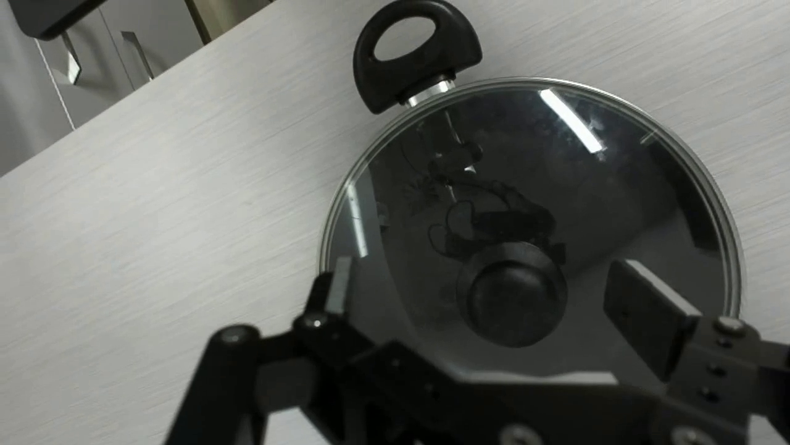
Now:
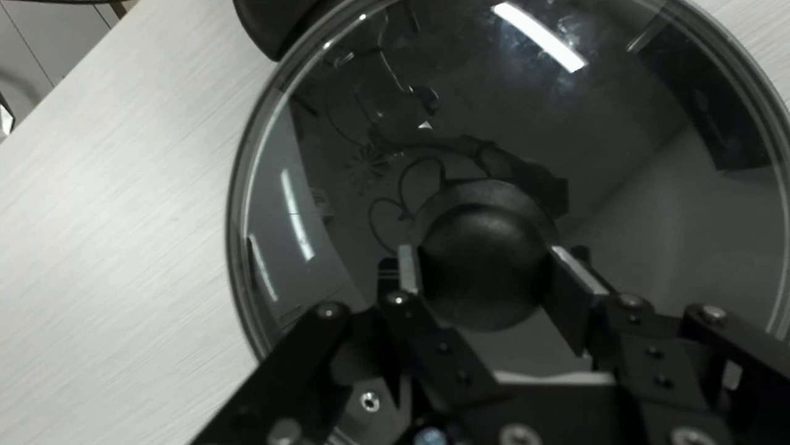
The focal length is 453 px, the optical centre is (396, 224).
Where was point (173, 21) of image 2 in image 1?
[275, 41]
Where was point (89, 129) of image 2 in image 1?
[186, 115]
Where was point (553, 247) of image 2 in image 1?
[563, 295]
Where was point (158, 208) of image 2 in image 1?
[236, 191]
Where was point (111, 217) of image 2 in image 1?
[193, 191]
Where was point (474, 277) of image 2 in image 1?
[509, 307]
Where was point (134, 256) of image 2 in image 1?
[208, 227]
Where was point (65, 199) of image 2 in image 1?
[154, 169]
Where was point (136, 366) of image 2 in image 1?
[193, 316]
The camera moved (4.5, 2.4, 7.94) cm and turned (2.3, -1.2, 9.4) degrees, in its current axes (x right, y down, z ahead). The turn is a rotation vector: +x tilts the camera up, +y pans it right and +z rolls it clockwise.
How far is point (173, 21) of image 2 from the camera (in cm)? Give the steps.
In image 1: (275, 41)
Lens distortion: small
Without the rotation = (275, 41) rotated by (-2.3, 1.2, -9.4) degrees = (261, 84)
Disparity in x = 261 − 173 = 88 px
Pixels from centre = 261 − 396 = -135 px
Depth = (focal length × move right − pixels from centre × move ahead) / disparity = (453 × 4.5 − (-135) × 7.94) / 88 = (2038.5 − (-1071.9)) / 88 = 3110.4 / 88 = 35.3 cm
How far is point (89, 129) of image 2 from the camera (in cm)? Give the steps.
In image 1: (186, 115)
Lens distortion: small
Without the rotation = (186, 115) rotated by (-2.3, 1.2, -9.4) degrees = (186, 169)
Disparity in x = 186 − 89 = 97 px
Pixels from centre = 186 − 396 = -210 px
Depth = (focal length × move right − pixels from centre × move ahead) / disparity = (453 × 4.5 − (-210) × 7.94) / 97 = (2038.5 − (-1667.4)) / 97 = 3705.9 / 97 = 38.2 cm
